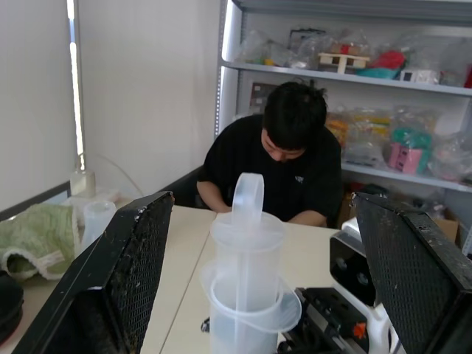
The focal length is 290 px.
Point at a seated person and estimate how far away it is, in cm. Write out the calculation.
Pixel: (295, 163)
Opposite edges: (215, 140), (341, 158)
Apparent size = √((341 - 215)² + (158 - 140)²) = 127 px
Real size ≈ 44.2 cm
Depth = focal length × real size / apparent size = 290 × 44.2 / 127 = 100.9 cm
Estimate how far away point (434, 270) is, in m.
0.064
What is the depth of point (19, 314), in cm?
37.8
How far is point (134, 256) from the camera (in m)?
0.068
